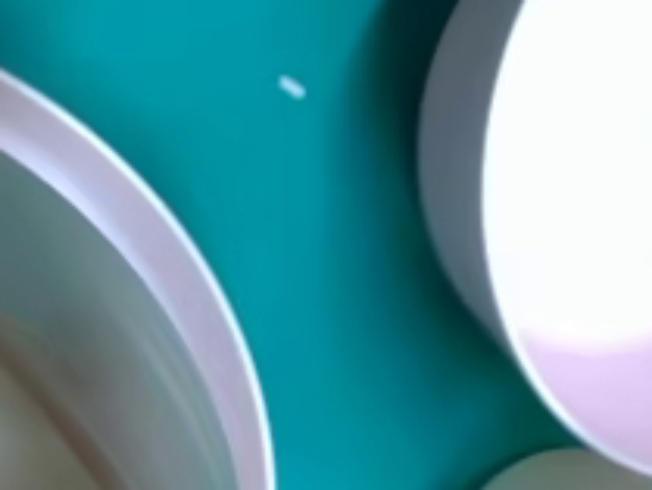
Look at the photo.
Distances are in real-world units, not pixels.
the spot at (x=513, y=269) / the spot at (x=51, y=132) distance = 9.8 cm
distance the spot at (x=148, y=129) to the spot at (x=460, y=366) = 8.4 cm
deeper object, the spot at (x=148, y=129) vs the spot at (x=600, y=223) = the spot at (x=600, y=223)
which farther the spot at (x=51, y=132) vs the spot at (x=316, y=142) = the spot at (x=316, y=142)
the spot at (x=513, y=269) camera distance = 20.7 cm
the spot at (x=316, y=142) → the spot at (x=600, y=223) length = 6.2 cm
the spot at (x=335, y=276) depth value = 20.3 cm
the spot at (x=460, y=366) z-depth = 21.9 cm
